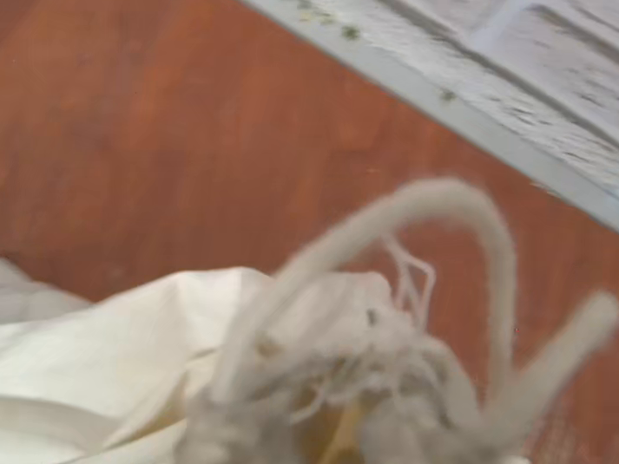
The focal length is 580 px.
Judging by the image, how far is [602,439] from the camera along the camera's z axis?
308mm

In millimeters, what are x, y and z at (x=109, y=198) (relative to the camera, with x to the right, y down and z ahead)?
(-92, -14, 267)

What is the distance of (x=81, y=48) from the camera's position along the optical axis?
0.29 meters

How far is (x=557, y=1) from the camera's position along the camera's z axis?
0.987ft

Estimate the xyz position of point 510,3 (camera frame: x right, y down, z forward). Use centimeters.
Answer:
(10.5, -11.1, 31.2)

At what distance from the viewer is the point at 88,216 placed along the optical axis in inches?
10.26

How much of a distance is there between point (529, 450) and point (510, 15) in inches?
8.32

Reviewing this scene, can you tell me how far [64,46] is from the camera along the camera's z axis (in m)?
0.28

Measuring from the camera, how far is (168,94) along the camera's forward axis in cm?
29.4

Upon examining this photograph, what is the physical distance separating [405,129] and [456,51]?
5.6cm

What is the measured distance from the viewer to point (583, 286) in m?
0.34

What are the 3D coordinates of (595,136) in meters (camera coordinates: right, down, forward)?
(0.171, -0.053, 0.358)

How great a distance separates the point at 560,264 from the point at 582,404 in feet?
0.24

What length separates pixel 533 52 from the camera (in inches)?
12.95

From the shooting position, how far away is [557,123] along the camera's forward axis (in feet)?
1.18
